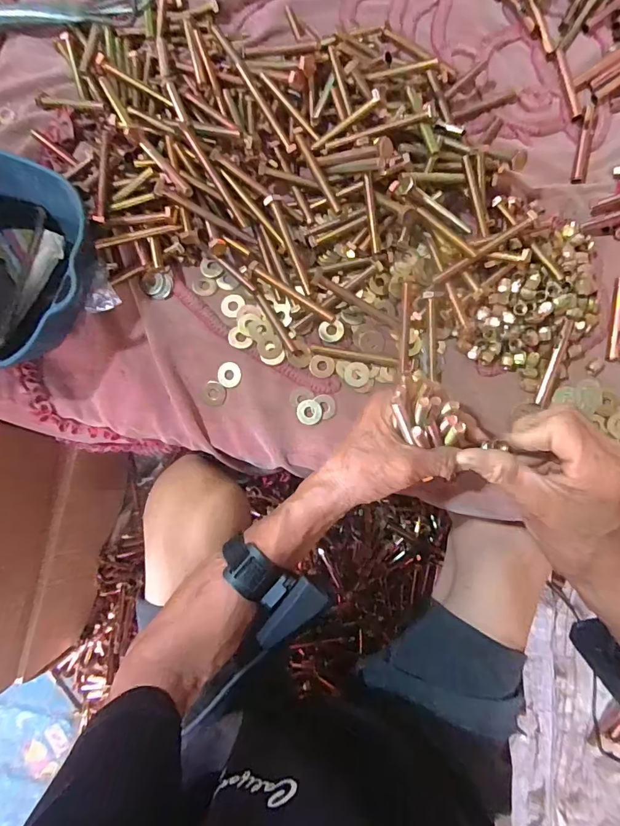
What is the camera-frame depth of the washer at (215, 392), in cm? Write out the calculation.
Edge pixels: (215, 381), (215, 406)
Actual size across the line of sight: about 2.6 cm
Apparent size = 406 - 381 = 25 px
Focal length: about 440 px
Depth = focal length * actual size / apparent size = 440 * 2.6 / 25 = 45.8 cm
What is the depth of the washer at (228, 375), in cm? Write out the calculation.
Edge pixels: (229, 361), (229, 389)
Actual size across the line of sight: about 2.7 cm
Apparent size = 389 - 361 = 28 px
Depth = focal length * actual size / apparent size = 440 * 2.7 / 28 = 42.4 cm
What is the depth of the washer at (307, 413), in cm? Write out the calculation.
Edge pixels: (309, 398), (309, 426)
Actual size across the line of sight: about 2.7 cm
Apparent size = 426 - 398 = 28 px
Depth = focal length * actual size / apparent size = 440 * 2.7 / 28 = 42.4 cm
